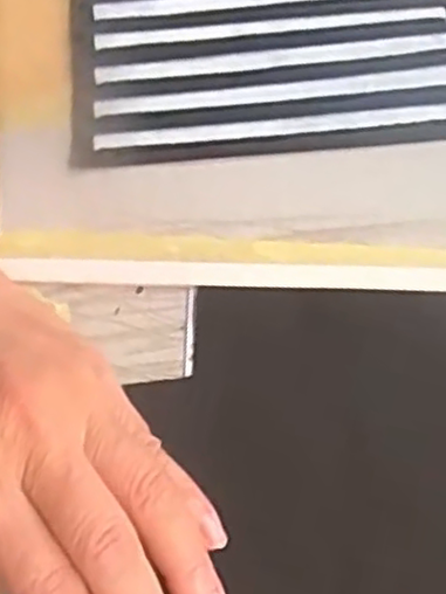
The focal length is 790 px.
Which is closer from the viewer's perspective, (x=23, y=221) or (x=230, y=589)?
(x=230, y=589)

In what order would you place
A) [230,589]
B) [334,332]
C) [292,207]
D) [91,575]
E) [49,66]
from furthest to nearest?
[49,66] → [292,207] → [334,332] → [230,589] → [91,575]

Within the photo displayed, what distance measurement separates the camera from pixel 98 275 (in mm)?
308

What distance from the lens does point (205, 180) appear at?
0.333m

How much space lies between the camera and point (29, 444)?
229 mm

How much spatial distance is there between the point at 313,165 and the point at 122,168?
0.259 ft

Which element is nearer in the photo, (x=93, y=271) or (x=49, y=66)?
(x=93, y=271)

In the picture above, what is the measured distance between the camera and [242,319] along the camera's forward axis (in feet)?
0.981

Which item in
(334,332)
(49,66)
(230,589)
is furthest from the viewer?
(49,66)

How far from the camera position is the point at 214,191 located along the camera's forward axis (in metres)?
0.330

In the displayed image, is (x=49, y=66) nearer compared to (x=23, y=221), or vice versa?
(x=23, y=221)

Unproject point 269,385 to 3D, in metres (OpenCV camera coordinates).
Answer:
(0.017, 0.032, 0.286)

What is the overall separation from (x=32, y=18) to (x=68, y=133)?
71mm

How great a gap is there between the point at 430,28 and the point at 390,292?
13.2cm

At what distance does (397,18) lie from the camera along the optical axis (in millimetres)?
365

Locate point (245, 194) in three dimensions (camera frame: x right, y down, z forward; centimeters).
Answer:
(0.9, -4.1, 32.8)

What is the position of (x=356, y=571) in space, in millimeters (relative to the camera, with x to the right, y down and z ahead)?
(42, 87, 250)

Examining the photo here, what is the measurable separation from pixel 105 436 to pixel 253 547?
0.062m

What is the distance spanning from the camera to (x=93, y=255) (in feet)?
1.024

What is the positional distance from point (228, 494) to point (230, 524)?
1.0 cm

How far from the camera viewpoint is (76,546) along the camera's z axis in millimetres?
222

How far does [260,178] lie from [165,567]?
0.542 feet

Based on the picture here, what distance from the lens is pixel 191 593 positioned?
0.242 m
